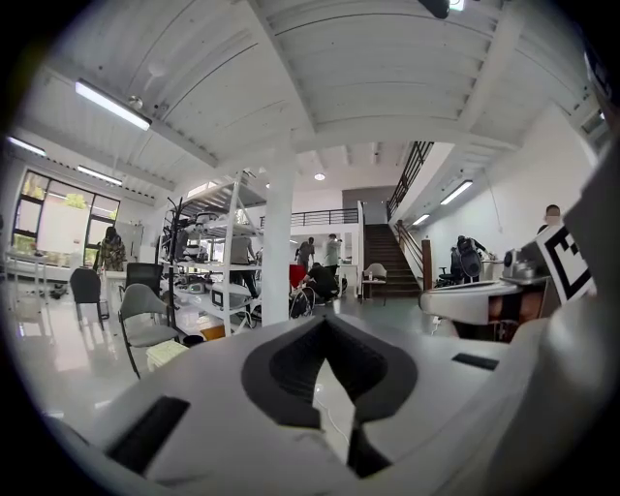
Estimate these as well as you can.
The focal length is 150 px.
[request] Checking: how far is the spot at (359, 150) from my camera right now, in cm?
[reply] 547.5
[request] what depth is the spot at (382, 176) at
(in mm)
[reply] 6193
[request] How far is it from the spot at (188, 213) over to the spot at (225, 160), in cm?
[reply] 100.7
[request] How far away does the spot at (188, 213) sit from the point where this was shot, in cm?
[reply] 170.7
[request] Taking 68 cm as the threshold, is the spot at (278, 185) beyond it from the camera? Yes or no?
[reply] yes
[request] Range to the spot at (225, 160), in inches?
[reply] 75.7
